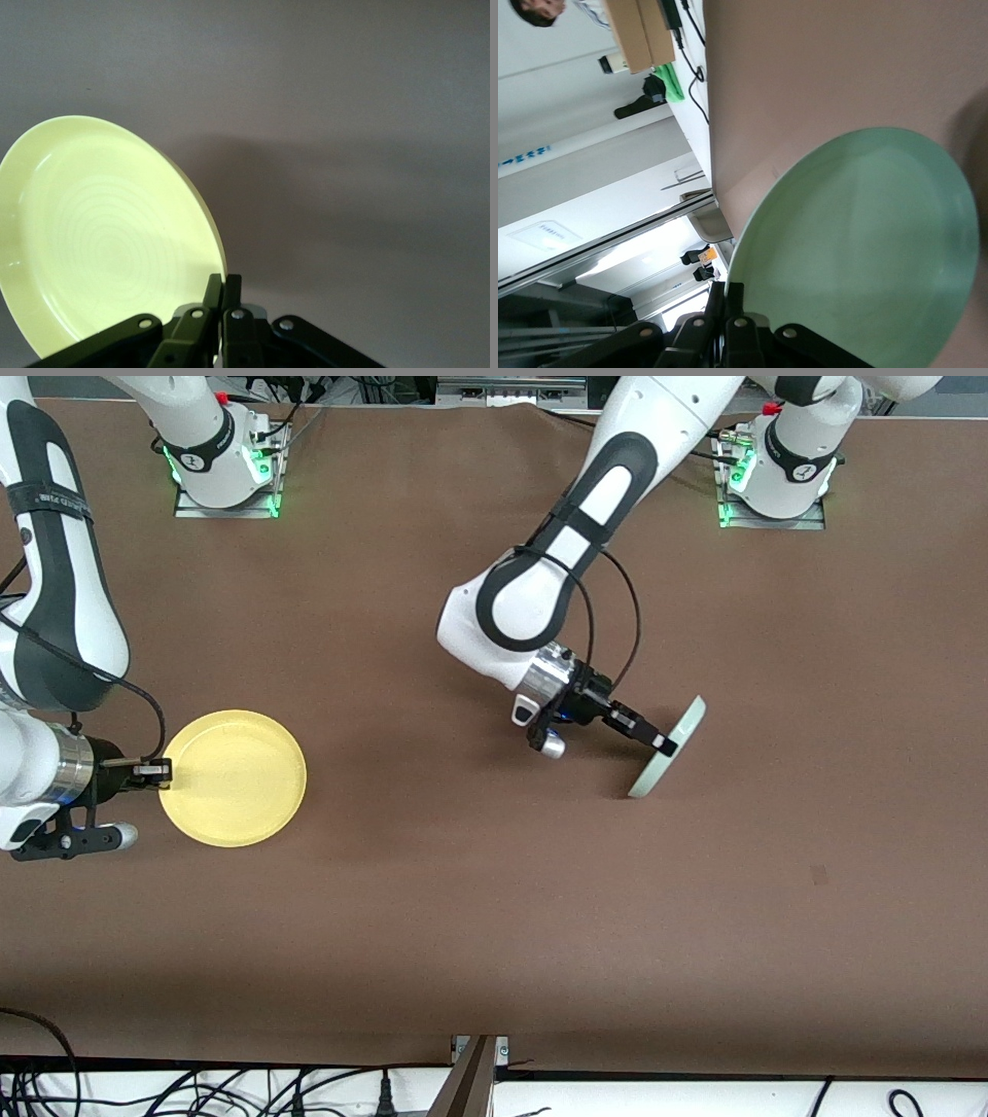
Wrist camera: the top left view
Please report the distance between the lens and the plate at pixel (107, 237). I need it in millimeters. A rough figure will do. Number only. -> 205
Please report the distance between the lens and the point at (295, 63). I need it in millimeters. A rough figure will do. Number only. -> 310
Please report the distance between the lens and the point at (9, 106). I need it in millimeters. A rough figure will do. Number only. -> 357
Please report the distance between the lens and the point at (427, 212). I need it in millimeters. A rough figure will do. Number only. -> 339
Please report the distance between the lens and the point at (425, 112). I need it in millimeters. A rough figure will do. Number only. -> 310
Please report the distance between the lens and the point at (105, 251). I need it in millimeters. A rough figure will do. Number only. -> 208
